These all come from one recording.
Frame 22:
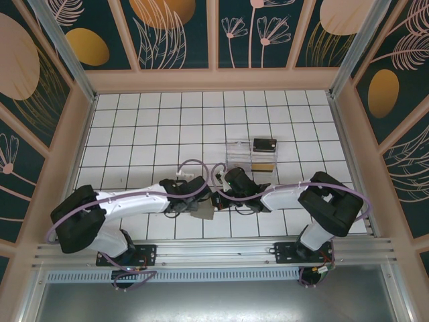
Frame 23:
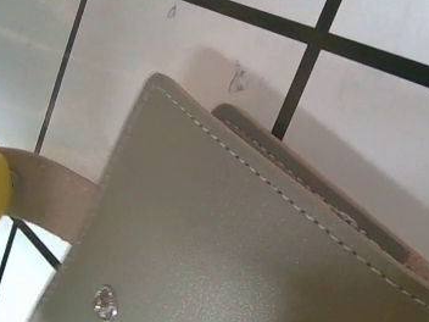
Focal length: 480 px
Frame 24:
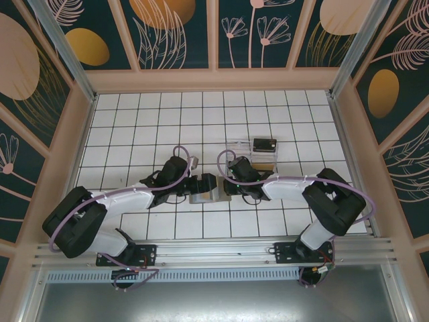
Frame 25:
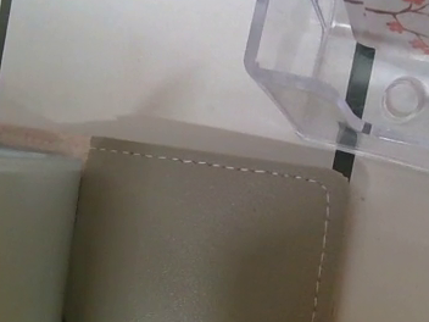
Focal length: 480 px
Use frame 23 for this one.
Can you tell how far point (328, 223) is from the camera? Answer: Roughly 8.6 cm.
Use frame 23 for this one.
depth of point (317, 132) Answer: Somewhere near 10.6 cm.
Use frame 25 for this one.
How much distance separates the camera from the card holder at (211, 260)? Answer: That's 9.9 cm.
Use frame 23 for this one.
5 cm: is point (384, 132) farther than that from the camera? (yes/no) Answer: Yes.
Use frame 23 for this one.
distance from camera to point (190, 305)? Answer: Its depth is about 10.0 cm.
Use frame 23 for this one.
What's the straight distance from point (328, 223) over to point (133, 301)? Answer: Just about 4.9 cm.
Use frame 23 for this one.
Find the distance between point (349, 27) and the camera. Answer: Maybe 10.4 cm.
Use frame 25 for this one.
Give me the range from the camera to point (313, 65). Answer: Close to 9.7 cm.
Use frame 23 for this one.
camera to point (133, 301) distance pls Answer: Maybe 10.8 cm.
